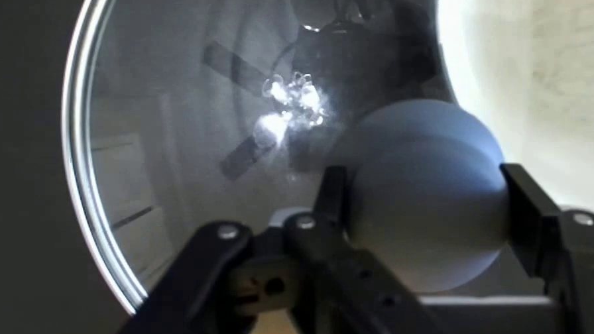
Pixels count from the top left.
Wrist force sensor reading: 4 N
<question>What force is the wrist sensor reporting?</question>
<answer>The wrist sensor is reporting 4 N.</answer>
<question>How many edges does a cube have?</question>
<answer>Twelve edges.</answer>
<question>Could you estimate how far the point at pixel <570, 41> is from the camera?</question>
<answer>8.8 inches</answer>
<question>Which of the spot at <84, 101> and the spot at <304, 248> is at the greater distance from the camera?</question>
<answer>the spot at <84, 101></answer>
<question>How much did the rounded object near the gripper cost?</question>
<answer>Can't tell from the photo.</answer>
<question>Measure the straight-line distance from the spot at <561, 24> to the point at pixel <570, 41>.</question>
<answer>0.4 inches</answer>
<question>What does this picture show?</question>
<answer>A black robotic gripper is around a smooth, rounded, pale bluish-grey object, with a shiny round surface with a silvery rim behind it.</answer>
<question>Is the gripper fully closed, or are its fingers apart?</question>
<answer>Open, with its fingers apart.</answer>
